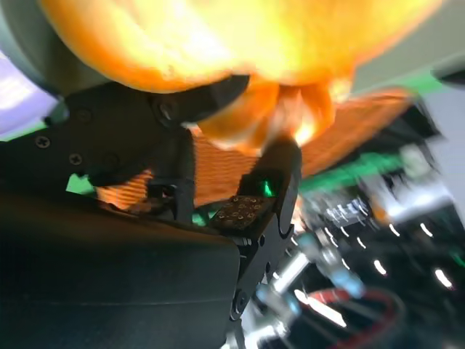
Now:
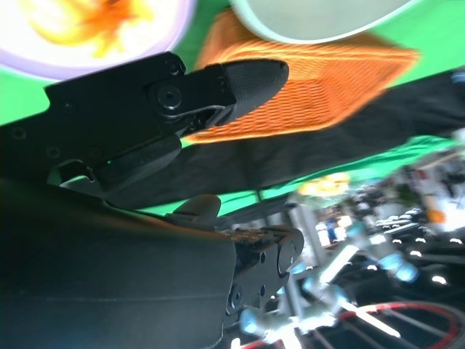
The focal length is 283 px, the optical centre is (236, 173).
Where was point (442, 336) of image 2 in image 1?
[380, 320]
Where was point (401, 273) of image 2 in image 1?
[348, 286]
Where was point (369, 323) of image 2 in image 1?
[318, 312]
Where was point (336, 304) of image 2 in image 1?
[288, 311]
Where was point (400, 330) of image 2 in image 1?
[346, 317]
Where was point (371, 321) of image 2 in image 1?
[320, 311]
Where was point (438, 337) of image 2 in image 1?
[377, 321]
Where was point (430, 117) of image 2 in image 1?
[381, 137]
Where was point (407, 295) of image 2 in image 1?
hidden
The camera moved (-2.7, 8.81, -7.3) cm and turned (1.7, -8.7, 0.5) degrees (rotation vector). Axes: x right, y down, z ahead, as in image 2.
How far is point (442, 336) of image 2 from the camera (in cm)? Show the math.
Match in image 1: (380, 320)
Lens distortion: small
Without the rotation = (380, 320) rotated by (-1.7, 8.7, -0.5) degrees = (444, 344)
Parallax in y = 344 - 336 = 8 px, too small to triangulate
Estimated depth ~ 388.1 cm
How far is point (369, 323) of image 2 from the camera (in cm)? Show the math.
Match in image 1: (318, 312)
Lens distortion: small
Without the rotation = (318, 312) rotated by (-1.7, 8.7, -0.5) degrees = (370, 330)
Parallax in y = 330 - 323 = 7 px, too small to triangulate
Estimated depth ~ 487.8 cm
